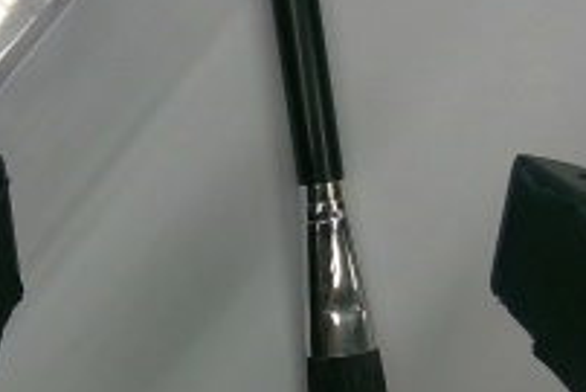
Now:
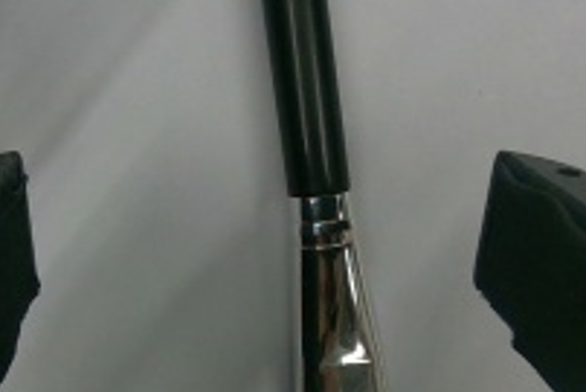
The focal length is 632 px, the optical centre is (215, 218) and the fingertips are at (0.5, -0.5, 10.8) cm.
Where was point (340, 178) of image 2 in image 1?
[336, 168]
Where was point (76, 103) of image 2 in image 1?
[137, 121]
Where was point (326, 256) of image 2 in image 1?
[326, 228]
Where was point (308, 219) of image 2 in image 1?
[313, 201]
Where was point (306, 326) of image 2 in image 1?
[312, 282]
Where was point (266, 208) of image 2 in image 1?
[281, 195]
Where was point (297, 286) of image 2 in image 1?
[305, 252]
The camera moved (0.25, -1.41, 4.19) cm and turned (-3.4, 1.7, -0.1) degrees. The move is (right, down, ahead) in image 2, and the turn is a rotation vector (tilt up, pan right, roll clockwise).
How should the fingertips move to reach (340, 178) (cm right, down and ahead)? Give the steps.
Match in image 1: (336, 168)
Lens distortion: small
With the camera's turn undone = (336, 168) rotated by (3.4, -1.7, 0.1) degrees = (317, 131)
Disparity in y = 131 - 178 = -47 px
Pixels from centre = 131 - 218 = -87 px
Depth = (focal length × move down - pixels from centre × move ahead) / disparity = (632 × (-1.41) - (-87) × 4.19) / (-47) = (-891.12 - (-364.53)) / (-47) = -526.59 / (-47) = 11.2 cm
Right of the camera = (x - centre x) × depth / focal length = (340 - 215) × 11.2 / 632 = 2.2 cm
Down from the camera = (y - centre y) × depth / focal length = (178 - 218) × 11.2 / 632 = -0.7 cm
Offset = (right, down, depth) - fingertips = (2.2, -0.7, 11.2) - (0.5, -0.5, 10.8) = (1.7, -0.2, 0.4) cm
Between the fingers? yes
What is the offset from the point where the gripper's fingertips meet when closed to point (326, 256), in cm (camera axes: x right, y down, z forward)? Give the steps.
Match in image 1: (326, 228)
Lens distortion: small
With the camera's turn undone = (326, 228) rotated by (3.4, -1.7, 0.1) degrees = (307, 191)
Disparity in y = 191 - 256 = -65 px
Pixels from centre = 191 - 218 = -27 px
Depth = (focal length × move down - pixels from centre × move ahead) / disparity = (632 × (-1.41) - (-27) × 4.19) / (-65) = (-891.12 - (-113.13)) / (-65) = -777.99 / (-65) = 12.0 cm
Right of the camera = (x - centre x) × depth / focal length = (326 - 215) × 12.0 / 632 = 2.1 cm
Down from the camera = (y - centre y) × depth / focal length = (256 - 218) × 12.0 / 632 = 0.7 cm
Offset = (right, down, depth) - fingertips = (2.1, 0.7, 12.0) - (0.5, -0.5, 10.8) = (1.6, 1.2, 1.2) cm
Between the fingers? maybe
